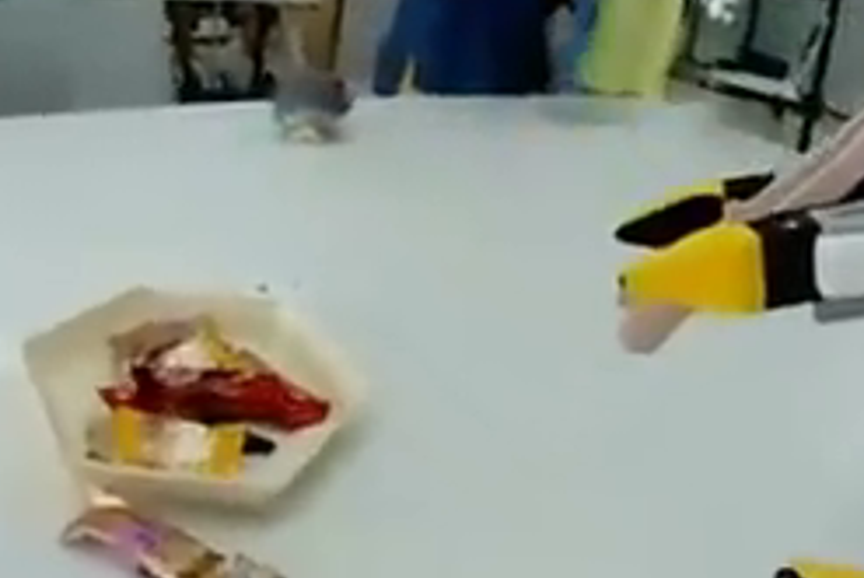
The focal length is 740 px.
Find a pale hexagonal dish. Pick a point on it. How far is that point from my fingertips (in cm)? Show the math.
Where the fingertips would meet: at (325, 526), depth ≈ 12.4 cm
Pale hexagonal dish: at (68, 362), depth ≈ 45.5 cm
Ahead = object depth − fingertip depth = 45.5 − 12.4 = 33.1 cm
Right of the fingertips ≈ -17.4 cm
Down from the fingertips ≈ 2.9 cm
Straight-line distance = √(ahead² + right² + down²) = √(33.1² + (-17.4)² + 2.9²) = 37.5 cm
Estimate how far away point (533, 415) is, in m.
0.505
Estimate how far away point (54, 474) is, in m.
0.382
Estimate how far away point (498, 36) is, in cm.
159.1
